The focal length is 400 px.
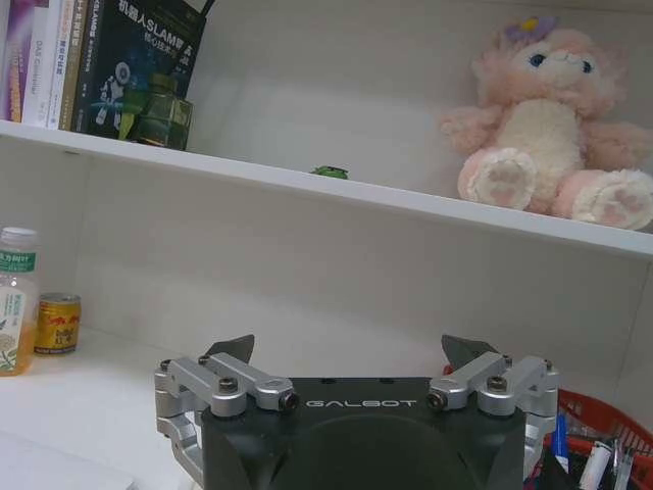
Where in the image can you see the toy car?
(329,172)

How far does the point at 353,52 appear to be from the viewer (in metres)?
0.650

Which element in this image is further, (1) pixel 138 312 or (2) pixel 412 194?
(1) pixel 138 312

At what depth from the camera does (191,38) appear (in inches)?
26.92

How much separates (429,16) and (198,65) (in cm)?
39.9

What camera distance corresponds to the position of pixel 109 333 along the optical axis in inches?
30.49

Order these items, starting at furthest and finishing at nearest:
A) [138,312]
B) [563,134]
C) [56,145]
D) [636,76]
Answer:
[138,312], [636,76], [56,145], [563,134]

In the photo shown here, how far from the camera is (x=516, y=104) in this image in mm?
502

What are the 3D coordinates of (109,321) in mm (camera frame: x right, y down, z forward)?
(-422, 136, 774)

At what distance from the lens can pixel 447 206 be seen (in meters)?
0.400

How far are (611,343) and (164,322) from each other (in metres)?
0.743

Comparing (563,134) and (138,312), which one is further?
(138,312)

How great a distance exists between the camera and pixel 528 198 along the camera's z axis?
410mm

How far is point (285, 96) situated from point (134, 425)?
0.540 meters

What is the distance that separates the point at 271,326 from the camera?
0.704 meters

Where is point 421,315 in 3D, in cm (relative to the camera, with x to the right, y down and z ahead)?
(15.2, 10.5, 64.9)

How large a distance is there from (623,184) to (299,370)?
0.532 meters

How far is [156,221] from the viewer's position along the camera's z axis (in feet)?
2.433
